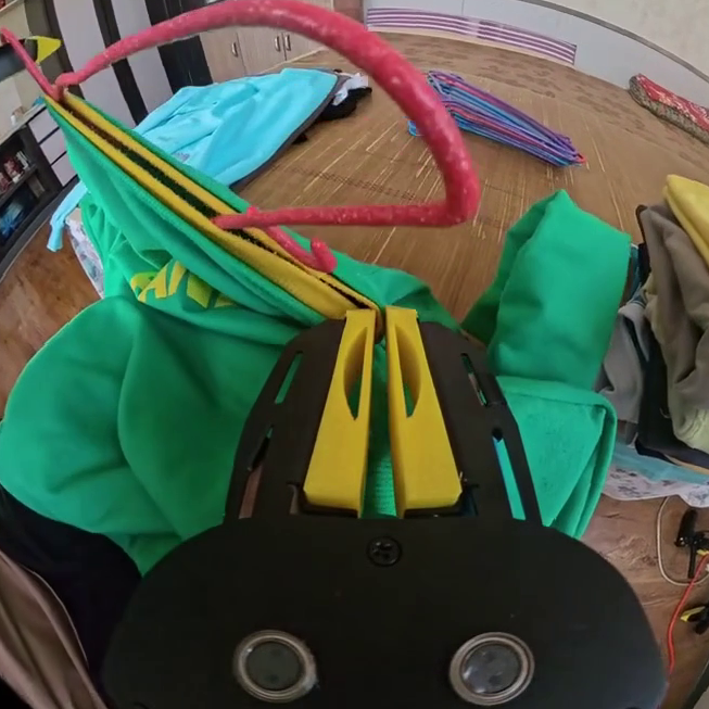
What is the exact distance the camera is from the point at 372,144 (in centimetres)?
55.3

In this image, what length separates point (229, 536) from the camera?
5.2 centimetres

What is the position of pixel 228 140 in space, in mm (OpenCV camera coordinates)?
(-278, -435, 510)

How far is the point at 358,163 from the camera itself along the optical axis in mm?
517

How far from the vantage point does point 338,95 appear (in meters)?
0.609

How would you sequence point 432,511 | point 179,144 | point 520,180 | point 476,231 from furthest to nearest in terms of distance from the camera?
1. point 179,144
2. point 520,180
3. point 476,231
4. point 432,511

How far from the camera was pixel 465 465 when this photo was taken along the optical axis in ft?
0.218

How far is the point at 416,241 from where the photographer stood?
0.409 metres

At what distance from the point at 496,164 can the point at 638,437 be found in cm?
57.0

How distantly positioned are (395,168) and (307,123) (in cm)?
26.9

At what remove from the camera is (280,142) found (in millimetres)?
535

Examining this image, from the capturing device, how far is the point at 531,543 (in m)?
0.046

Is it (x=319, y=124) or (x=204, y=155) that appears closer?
(x=204, y=155)

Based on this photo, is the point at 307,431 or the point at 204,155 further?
the point at 204,155

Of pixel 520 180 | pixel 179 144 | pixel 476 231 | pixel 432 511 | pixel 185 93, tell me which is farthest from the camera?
pixel 185 93

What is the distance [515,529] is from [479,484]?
0.015m

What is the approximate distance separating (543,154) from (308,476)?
2.508 feet

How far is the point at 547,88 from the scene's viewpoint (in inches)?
32.52

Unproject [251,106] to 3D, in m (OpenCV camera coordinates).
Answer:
(-0.257, -0.558, 0.536)

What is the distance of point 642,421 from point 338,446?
0.349 m

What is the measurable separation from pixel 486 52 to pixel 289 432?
2260 mm

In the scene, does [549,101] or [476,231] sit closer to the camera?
[476,231]

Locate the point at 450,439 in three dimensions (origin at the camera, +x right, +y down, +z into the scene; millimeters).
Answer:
(23, 21, 72)
